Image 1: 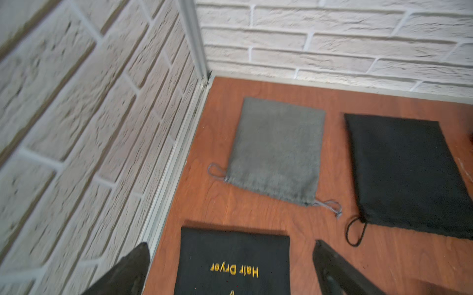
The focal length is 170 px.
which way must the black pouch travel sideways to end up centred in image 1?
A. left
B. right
A.
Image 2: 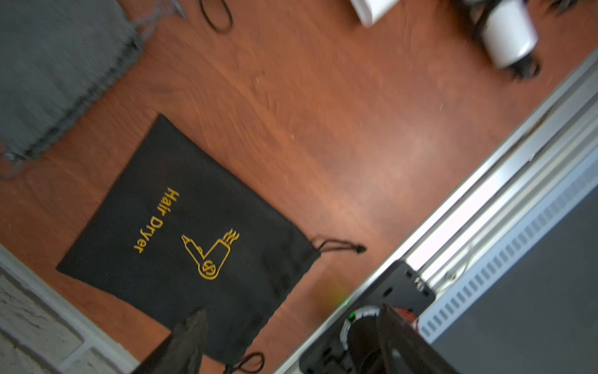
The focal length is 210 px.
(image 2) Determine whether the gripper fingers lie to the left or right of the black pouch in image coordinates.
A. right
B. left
A.
